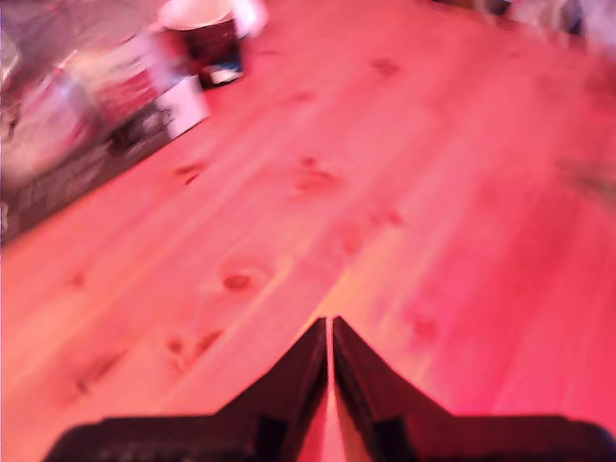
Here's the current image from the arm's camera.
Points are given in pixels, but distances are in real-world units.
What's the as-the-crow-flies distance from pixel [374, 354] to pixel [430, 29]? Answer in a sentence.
Pixel [374, 354] and pixel [430, 29] are 557mm apart.
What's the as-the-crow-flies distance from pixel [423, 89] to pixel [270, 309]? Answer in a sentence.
Pixel [423, 89] and pixel [270, 309] are 309mm apart.
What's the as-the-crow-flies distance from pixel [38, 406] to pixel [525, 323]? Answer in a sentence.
Pixel [38, 406] and pixel [525, 323] are 358mm apart.
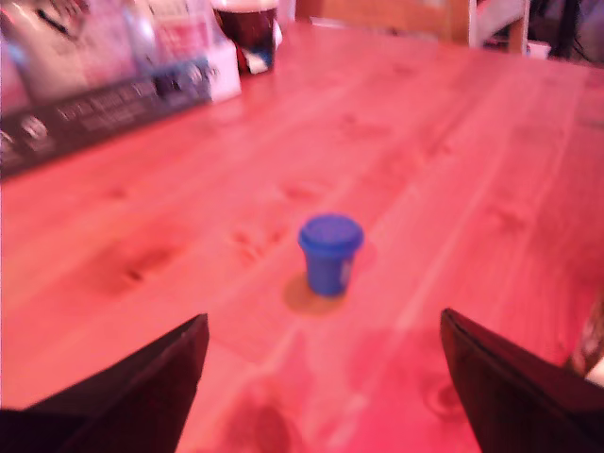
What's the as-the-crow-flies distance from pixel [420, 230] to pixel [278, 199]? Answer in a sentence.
Pixel [420, 230] and pixel [278, 199] are 107mm apart.
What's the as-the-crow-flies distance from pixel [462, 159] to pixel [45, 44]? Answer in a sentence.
Pixel [462, 159] and pixel [45, 44] are 350mm apart.
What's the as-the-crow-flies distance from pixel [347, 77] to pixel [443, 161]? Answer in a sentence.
Pixel [347, 77] and pixel [443, 161] are 224mm apart.
